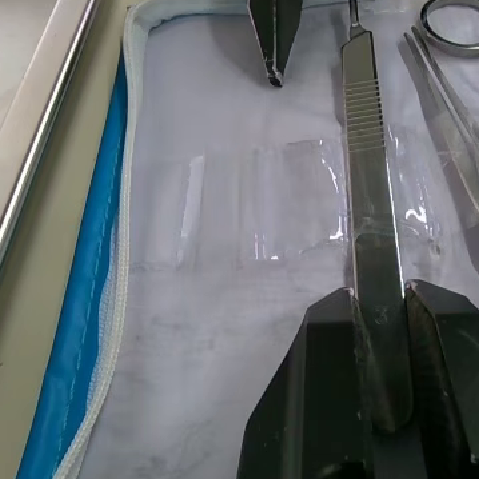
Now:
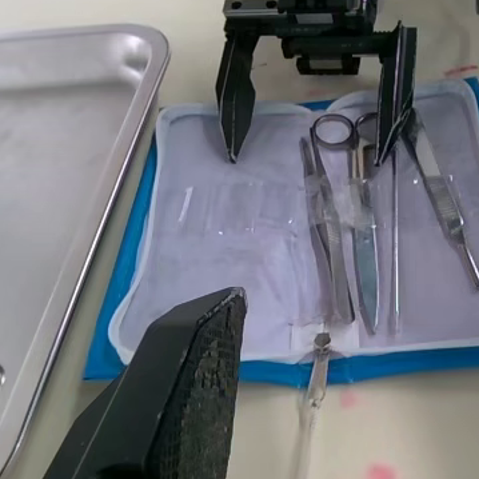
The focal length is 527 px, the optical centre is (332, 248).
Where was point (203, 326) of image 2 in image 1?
on the gripper
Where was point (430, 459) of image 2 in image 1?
out of view
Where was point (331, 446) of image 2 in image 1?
out of view
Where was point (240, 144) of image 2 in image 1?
[287, 53]
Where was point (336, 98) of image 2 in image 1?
out of view
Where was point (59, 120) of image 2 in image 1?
out of view
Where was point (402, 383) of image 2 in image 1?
out of view
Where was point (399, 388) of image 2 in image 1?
out of view
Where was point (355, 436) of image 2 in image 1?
out of view
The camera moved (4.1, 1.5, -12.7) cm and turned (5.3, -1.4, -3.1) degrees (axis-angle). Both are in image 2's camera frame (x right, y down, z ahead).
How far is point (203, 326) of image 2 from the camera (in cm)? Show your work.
In image 1: it moves with the camera, so can't triangulate
Estimated depth ≈ 7.6 cm
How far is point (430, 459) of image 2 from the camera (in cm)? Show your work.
In image 1: out of view, so can't triangulate
Estimated depth ≈ 17.6 cm
